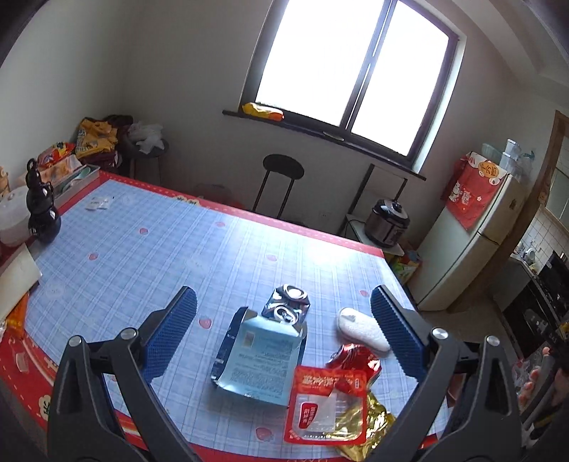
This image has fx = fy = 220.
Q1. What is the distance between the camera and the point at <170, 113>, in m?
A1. 1.109m

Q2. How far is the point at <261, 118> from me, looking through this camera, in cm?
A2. 119.3cm

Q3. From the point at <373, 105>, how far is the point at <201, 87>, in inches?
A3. 46.4in

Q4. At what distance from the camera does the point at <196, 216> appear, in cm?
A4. 61.9cm

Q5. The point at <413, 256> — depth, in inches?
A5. 66.5in

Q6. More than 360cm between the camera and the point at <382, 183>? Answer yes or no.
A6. no

